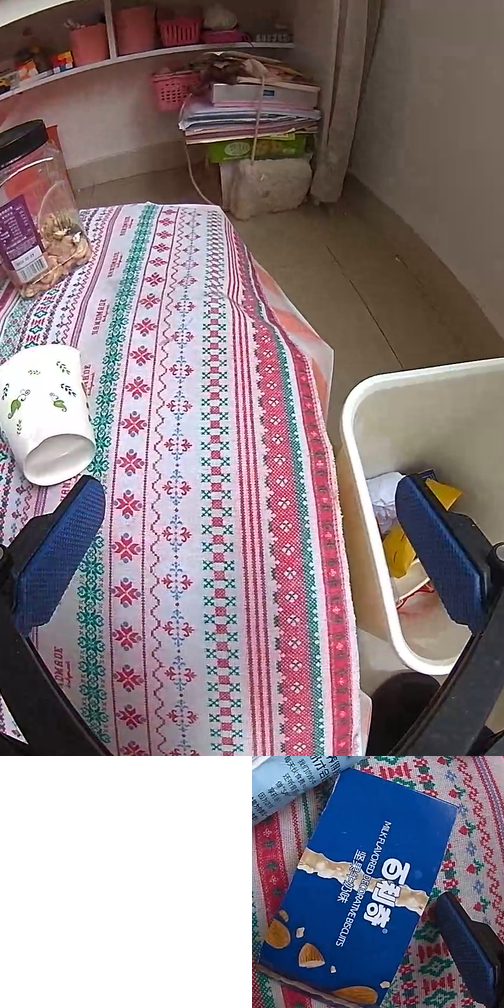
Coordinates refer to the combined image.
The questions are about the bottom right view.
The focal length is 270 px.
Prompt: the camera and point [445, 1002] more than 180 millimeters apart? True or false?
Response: false

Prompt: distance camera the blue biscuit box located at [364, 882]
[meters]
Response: 0.105 meters

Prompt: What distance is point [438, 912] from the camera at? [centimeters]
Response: 11.8 centimeters

